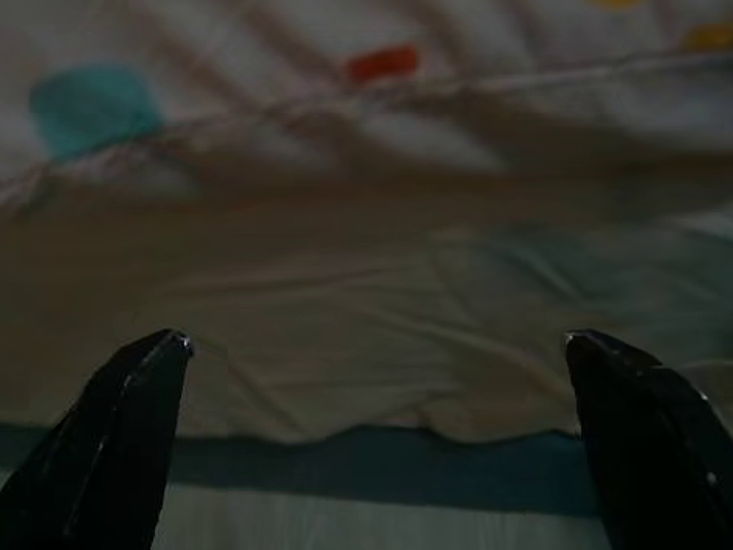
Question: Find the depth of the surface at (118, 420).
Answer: Roughly 0.078 meters from the viewpoint.

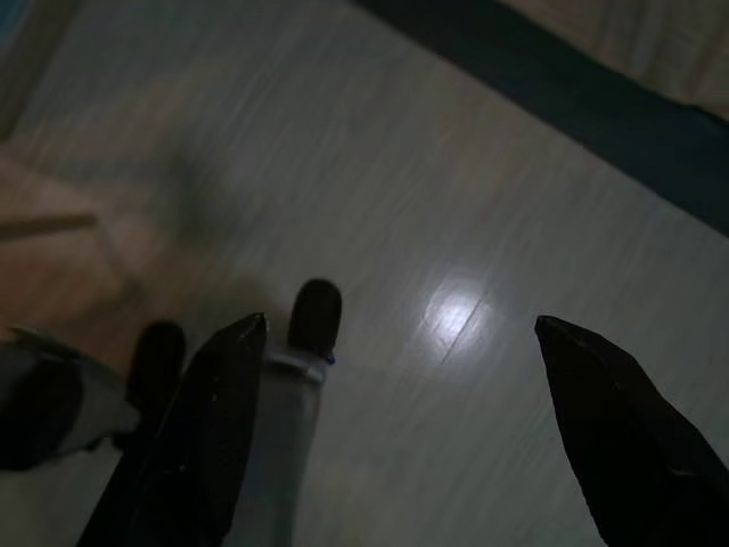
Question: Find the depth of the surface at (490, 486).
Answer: Roughly 0.646 meters from the viewpoint.

